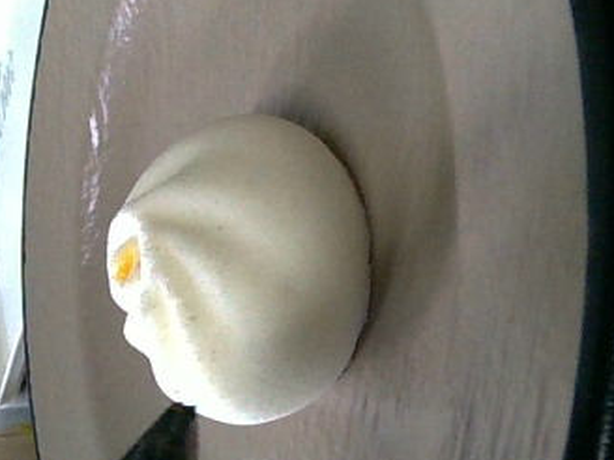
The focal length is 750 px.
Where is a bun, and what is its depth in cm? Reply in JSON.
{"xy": [248, 290], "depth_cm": 12.1}
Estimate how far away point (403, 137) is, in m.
0.13
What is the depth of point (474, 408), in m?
0.09
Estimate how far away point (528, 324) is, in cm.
7.9
